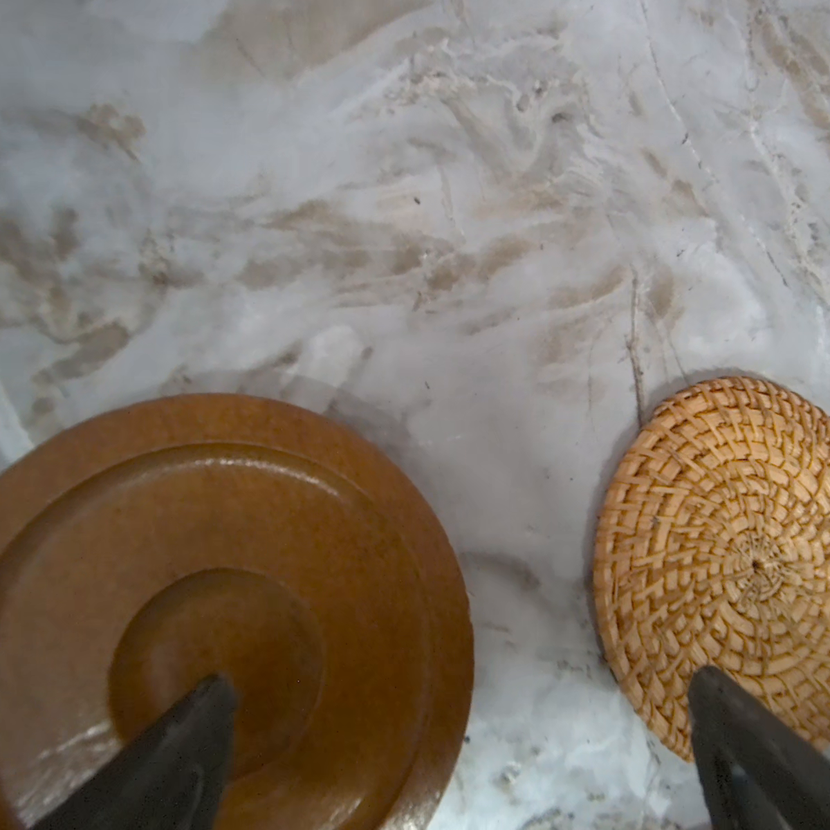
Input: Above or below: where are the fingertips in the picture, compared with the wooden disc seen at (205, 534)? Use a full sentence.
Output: The fingertips appear below the wooden disc seen at (205, 534) in the picture.
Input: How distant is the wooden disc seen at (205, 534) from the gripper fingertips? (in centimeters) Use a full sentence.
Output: The wooden disc seen at (205, 534) is located 6.2 centimeters from the end effector's fingertips.
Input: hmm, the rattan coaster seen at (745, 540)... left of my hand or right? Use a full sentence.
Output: Relative to the gripper, the rattan coaster seen at (745, 540) is on the right.
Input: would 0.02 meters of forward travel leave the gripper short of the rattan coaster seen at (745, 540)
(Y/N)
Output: Y
